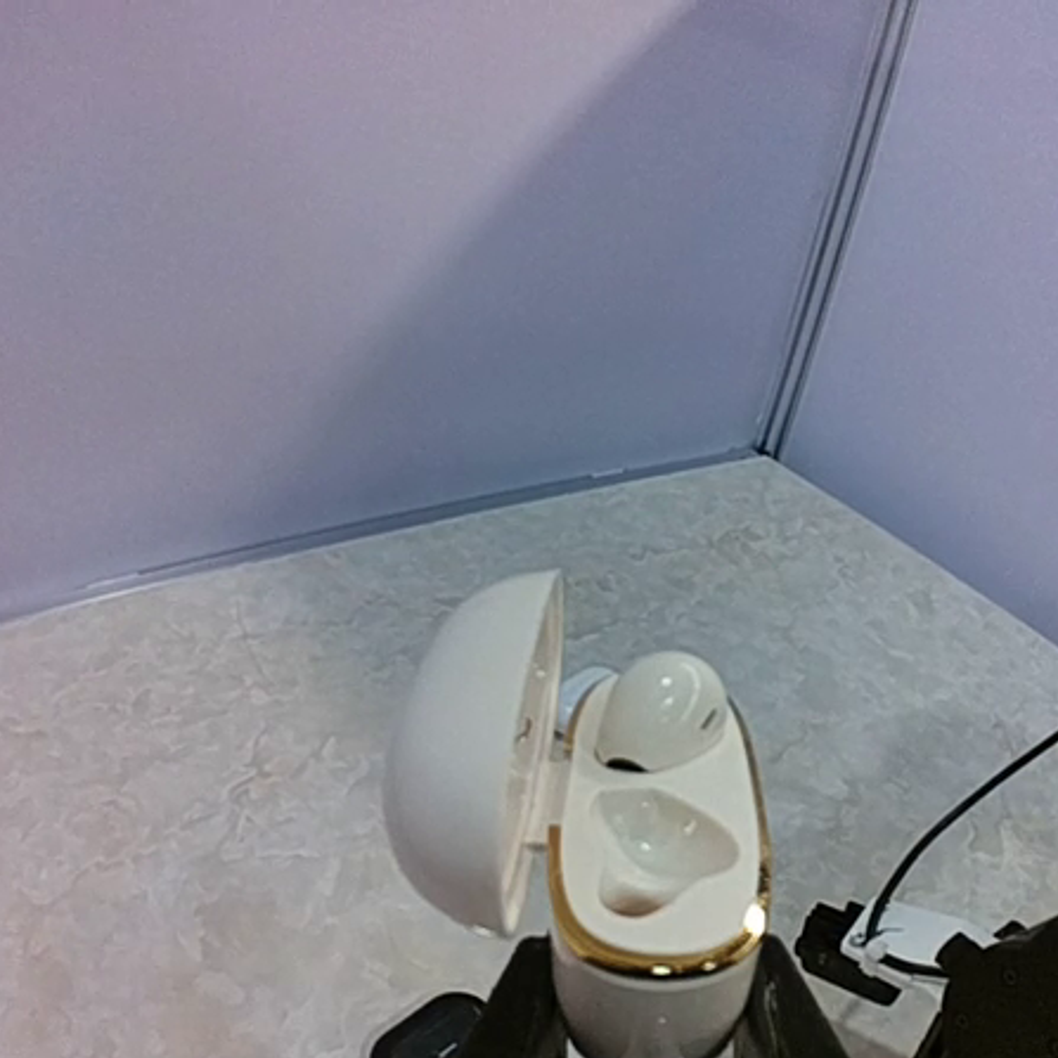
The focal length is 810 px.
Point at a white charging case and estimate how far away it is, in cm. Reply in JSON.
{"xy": [656, 853], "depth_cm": 7.7}
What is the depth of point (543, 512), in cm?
76.2
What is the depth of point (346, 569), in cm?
62.0
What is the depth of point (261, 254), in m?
0.51
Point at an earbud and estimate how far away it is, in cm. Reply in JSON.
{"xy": [666, 704], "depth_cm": 8.9}
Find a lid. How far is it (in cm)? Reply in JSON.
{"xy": [472, 739], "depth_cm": 7.4}
